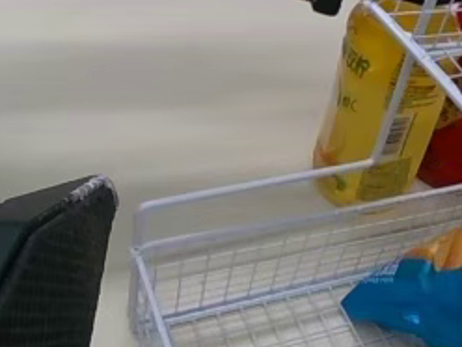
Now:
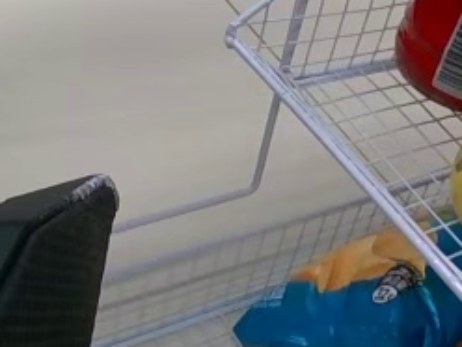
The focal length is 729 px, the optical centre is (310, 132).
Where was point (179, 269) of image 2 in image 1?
[290, 238]
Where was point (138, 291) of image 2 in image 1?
[251, 256]
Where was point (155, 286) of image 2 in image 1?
[266, 252]
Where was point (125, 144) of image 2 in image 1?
[242, 113]
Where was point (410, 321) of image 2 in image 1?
out of view
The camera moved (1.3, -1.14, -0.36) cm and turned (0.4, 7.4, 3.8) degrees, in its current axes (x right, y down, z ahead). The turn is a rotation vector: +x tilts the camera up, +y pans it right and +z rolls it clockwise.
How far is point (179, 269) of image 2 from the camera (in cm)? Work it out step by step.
In image 1: (290, 238)
Lens distortion: small
Corrected for the turn = (290, 238) rotated by (-0.4, -7.4, -3.8) degrees = (202, 249)
Disparity in x = 202 - 179 = 23 px
Pixels from centre = 202 - 310 = -108 px
Depth = (focal length · move right - pixels from centre · move ahead) / disparity = (729 · 1.3 - (-108) · (-0.36)) / 23 = (947.7 - 38.88) / 23 = 908.82 / 23 = 39.5 cm
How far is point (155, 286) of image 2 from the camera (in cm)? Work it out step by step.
In image 1: (266, 252)
Lens distortion: small
Corrected for the turn = (266, 252) rotated by (-0.4, -7.4, -3.8) degrees = (179, 265)
Disparity in x = 179 - 155 = 24 px
Pixels from centre = 179 - 310 = -131 px
Depth = (focal length · move right - pixels from centre · move ahead) / disparity = (729 · 1.3 - (-131) · (-0.36)) / 24 = (947.7 - 47.16) / 24 = 900.54 / 24 = 37.5 cm
